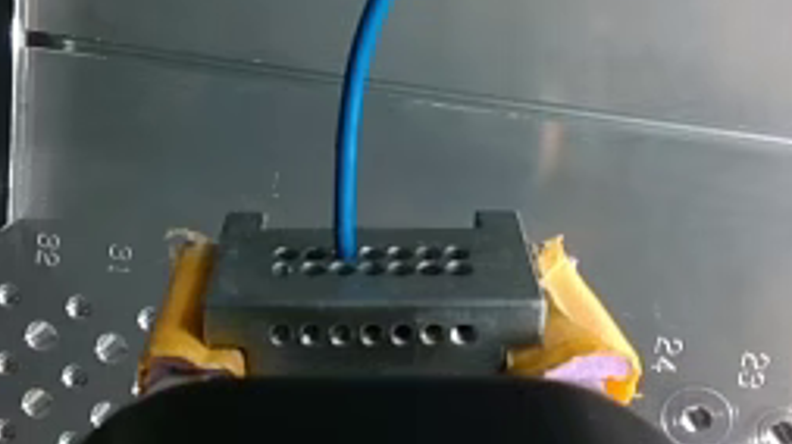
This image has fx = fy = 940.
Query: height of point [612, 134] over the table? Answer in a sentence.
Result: It's 0 millimeters up.
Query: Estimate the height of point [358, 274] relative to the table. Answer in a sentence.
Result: Its height is 112 millimeters.
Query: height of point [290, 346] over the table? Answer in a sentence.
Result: Its height is 119 millimeters.
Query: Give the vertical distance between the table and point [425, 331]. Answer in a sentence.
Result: Its height is 117 millimeters.
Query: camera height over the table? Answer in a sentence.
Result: It's 223 millimeters up.
